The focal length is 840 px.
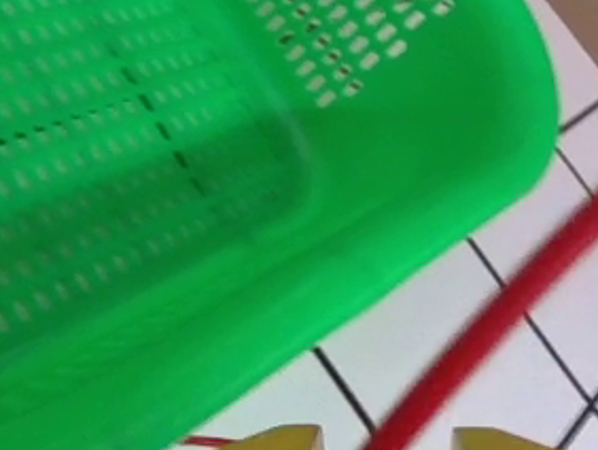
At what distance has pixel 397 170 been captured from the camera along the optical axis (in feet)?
0.964

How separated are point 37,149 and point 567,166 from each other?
26.7 cm

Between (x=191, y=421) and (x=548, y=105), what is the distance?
0.160 meters

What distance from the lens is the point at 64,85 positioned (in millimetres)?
283

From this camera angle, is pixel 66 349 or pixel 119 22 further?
pixel 119 22

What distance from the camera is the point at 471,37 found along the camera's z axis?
27.4cm

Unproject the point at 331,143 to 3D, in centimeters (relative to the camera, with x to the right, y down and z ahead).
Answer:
(1.3, -3.1, 31.8)

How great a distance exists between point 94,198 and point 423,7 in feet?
0.418

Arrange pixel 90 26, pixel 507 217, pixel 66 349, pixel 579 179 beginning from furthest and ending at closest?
pixel 579 179 → pixel 507 217 → pixel 90 26 → pixel 66 349

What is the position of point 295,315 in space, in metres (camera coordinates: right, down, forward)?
(0.000, 0.018, 0.172)

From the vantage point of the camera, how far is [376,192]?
298mm

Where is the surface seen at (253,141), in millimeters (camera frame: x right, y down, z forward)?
(-16, -32, 314)

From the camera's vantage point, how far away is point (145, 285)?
10.52 inches

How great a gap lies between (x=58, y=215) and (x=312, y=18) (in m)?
0.120

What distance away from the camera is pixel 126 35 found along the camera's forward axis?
305 mm

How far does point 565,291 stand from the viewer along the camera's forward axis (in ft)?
1.229

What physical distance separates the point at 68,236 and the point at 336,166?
0.103m

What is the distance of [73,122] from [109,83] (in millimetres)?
22

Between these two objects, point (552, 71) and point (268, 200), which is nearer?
point (552, 71)

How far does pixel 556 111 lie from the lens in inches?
10.12

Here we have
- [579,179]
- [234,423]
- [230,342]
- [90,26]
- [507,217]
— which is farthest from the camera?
[579,179]

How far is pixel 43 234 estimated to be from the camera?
25.7 centimetres

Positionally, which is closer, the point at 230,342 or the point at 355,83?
the point at 230,342
